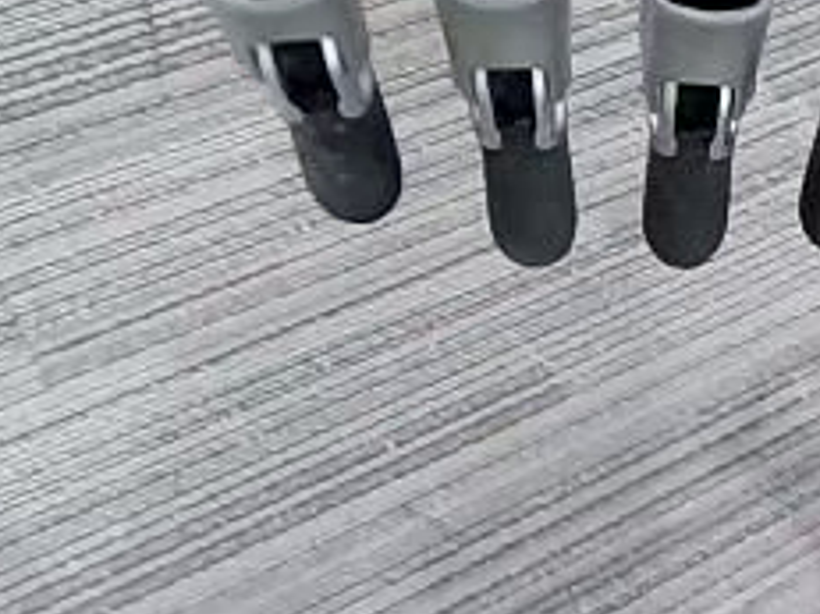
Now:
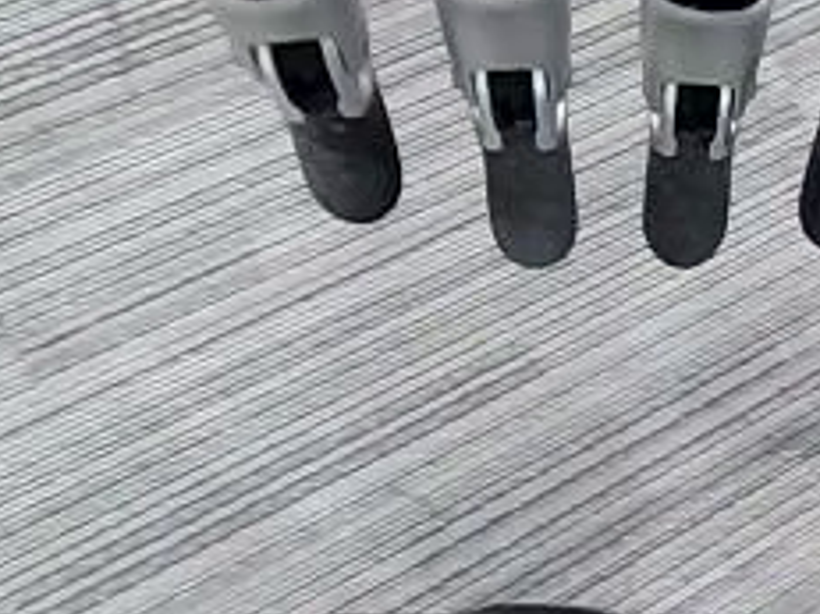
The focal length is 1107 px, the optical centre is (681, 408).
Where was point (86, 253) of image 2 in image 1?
[109, 257]
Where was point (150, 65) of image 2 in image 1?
[185, 69]
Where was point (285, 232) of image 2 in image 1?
[312, 246]
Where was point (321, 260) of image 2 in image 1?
[347, 276]
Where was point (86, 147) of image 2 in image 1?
[114, 149]
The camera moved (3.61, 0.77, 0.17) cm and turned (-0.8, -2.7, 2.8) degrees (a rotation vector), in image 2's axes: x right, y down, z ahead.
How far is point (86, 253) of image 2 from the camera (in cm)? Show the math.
Same point in image 1: (109, 257)
Lens distortion: small
Without the rotation = (109, 257) rotated by (0.8, 2.7, -2.8) degrees = (166, 271)
Disparity in x = 166 - 86 = 80 px
Pixels from centre = 166 - 681 = -515 px
Depth = (focal length * move right - pixels from centre * move ahead) / disparity = (1107 * 3.61 - (-515) * 0.17) / 80 = (3996.27 - (-87.55)) / 80 = 4083.82 / 80 = 51.0 cm
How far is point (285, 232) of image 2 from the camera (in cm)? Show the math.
Same point in image 1: (312, 246)
Lens distortion: small
Without the rotation = (312, 246) rotated by (0.8, 2.7, -2.8) degrees = (361, 249)
Disparity in x = 361 - 285 = 76 px
Pixels from centre = 361 - 681 = -320 px
Depth = (focal length * move right - pixels from centre * move ahead) / disparity = (1107 * 3.61 - (-320) * 0.17) / 76 = (3996.27 - (-54.4)) / 76 = 4050.67 / 76 = 53.3 cm
